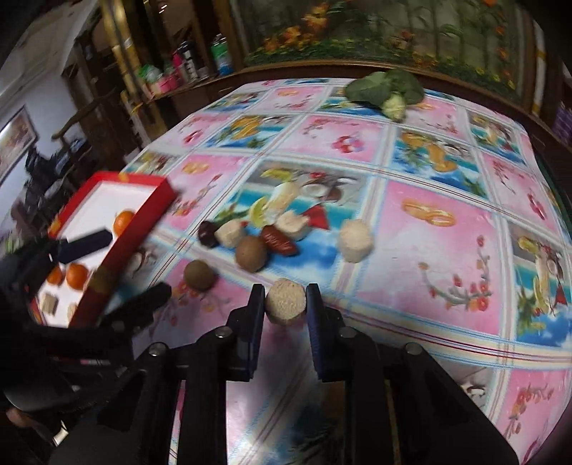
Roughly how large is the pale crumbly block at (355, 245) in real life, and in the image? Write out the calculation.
Physical size ≈ 3.0 cm
Opposite edges: (355, 219), (355, 262)
Size in pixels = 262 − 219 = 43 px
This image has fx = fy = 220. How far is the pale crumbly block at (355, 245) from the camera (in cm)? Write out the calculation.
Distance = focal length × physical size / size in pixels = 220 × 3.0 / 43 = 15.3 cm
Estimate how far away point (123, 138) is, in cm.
260.7
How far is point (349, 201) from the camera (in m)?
0.19
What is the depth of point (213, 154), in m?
0.29
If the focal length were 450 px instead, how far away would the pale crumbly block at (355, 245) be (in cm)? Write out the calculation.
Distance = focal length × physical size / size in pixels = 450 × 3.0 / 43 = 31.4 cm
